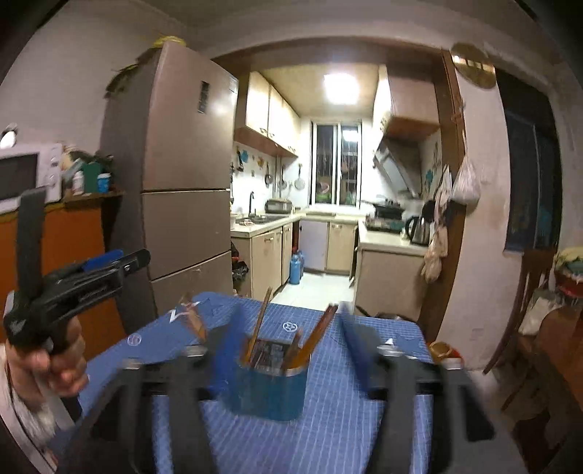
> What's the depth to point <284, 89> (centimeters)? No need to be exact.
211
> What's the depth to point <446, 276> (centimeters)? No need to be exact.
109
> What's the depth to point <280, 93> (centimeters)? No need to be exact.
224
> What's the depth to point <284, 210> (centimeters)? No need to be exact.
309
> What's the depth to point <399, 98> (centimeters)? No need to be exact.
113
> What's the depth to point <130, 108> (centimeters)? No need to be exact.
67
